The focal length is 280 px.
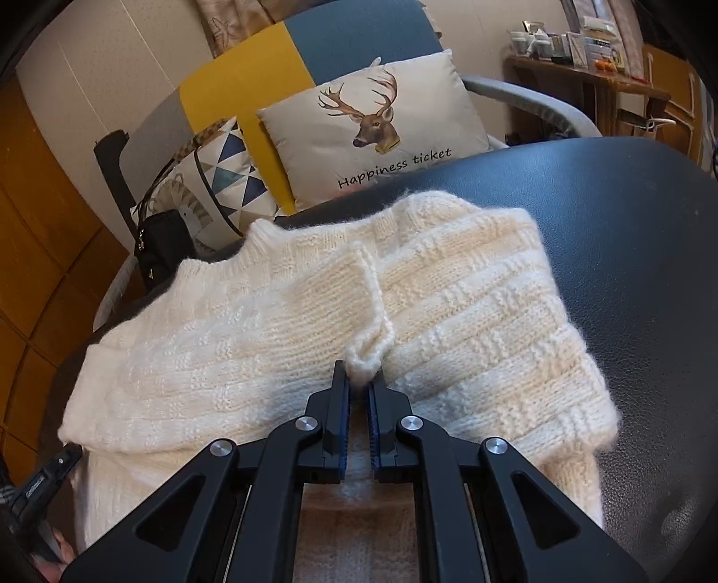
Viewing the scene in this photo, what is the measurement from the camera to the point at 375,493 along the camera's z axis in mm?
80

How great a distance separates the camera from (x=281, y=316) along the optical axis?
14.4 cm

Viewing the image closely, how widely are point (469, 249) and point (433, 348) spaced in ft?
0.18

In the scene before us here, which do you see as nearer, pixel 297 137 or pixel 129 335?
pixel 129 335

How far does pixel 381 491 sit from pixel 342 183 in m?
0.62

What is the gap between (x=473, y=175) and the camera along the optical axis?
0.712 ft

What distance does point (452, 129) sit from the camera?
0.52 meters

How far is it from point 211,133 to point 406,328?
75.6cm

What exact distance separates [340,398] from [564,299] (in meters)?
0.13

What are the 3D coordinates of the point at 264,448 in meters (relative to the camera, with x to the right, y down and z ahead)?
(-0.024, 0.040, 0.063)

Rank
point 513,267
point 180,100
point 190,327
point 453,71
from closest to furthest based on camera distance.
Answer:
1. point 513,267
2. point 190,327
3. point 453,71
4. point 180,100

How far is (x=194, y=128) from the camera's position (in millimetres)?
601

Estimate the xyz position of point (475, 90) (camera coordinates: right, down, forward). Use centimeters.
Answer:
(31.1, -53.5, 50.9)

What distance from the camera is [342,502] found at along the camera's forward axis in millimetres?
82

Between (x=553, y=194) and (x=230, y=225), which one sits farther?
(x=230, y=225)

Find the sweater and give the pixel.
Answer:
[314, 306]

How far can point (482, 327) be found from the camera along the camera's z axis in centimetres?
9.8

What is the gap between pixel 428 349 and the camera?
0.333ft
